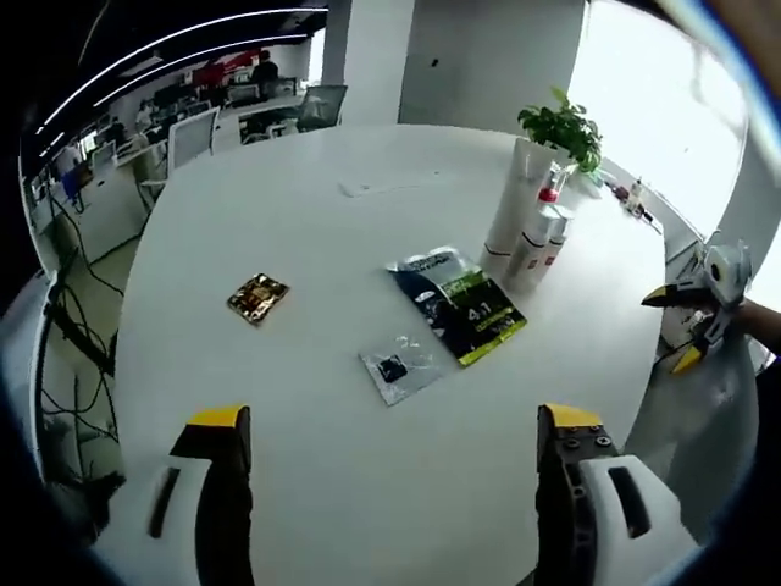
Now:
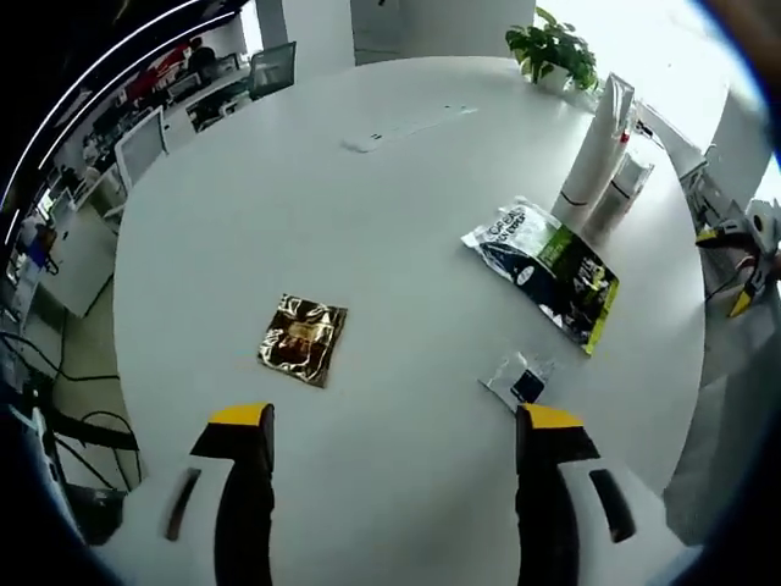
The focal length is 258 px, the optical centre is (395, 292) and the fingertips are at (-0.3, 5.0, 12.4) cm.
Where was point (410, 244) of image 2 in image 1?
[348, 262]
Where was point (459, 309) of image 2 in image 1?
[363, 307]
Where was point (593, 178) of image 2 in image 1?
[509, 231]
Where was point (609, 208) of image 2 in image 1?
[520, 256]
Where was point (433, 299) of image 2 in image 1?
[348, 297]
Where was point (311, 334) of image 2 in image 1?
[264, 295]
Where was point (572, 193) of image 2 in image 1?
[491, 243]
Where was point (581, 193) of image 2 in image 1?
[497, 244]
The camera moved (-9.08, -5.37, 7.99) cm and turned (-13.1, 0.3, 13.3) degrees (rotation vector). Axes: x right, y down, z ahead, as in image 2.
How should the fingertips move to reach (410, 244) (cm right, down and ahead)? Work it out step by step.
Same point in image 1: (348, 262)
Lens distortion: small
With the camera's turn undone = (348, 262) rotated by (13.1, -0.3, -13.3) degrees = (331, 213)
Parallax in x = 331 − 410 = -79 px
Pixels from centre = 331 − 395 = -64 px
Depth = (focal length × move right − pixels from centre × move ahead) ÷ parallax = (258 × (-9.08) − (-64) × 7.99) ÷ (-79) = (-2342.64 − (-511.36)) ÷ (-79) = -1831.28 ÷ (-79) = 23.2 cm
Right of the camera = (x − centre x) × depth ÷ focal length = (410 − 395) × 23.2 ÷ 258 = 1.3 cm
Down from the camera = (y − centre y) × depth ÷ focal length = (244 − 292) × 23.2 ÷ 258 = -4.3 cm
Offset = (right, down, depth) − fingertips = (1.3, -4.3, 23.2) − (-0.3, 5.0, 12.4) = (1.6, -9.3, 10.8) cm
Is that point where the fingertips would close? no
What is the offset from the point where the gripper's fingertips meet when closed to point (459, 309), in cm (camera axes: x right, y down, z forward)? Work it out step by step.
Same point in image 1: (363, 307)
Lens distortion: small
With the camera's turn undone = (363, 307) rotated by (13.1, -0.3, -13.3) degrees = (359, 255)
Parallax in x = 359 − 459 = -100 px
Pixels from centre = 359 − 395 = -36 px
Depth = (focal length × move right − pixels from centre × move ahead) ÷ parallax = (258 × (-9.08) − (-36) × 7.99) ÷ (-100) = (-2342.64 − (-287.64)) ÷ (-100) = -2055 ÷ (-100) = 20.6 cm
Right of the camera = (x − centre x) × depth ÷ focal length = (459 − 395) × 20.6 ÷ 258 = 5.1 cm
Down from the camera = (y − centre y) × depth ÷ focal length = (309 − 292) × 20.6 ÷ 258 = 1.4 cm
Offset = (right, down, depth) − fingertips = (5.1, 1.4, 20.6) − (-0.3, 5.0, 12.4) = (5.4, -3.6, 8.2) cm
Is that point where the fingertips would close? no
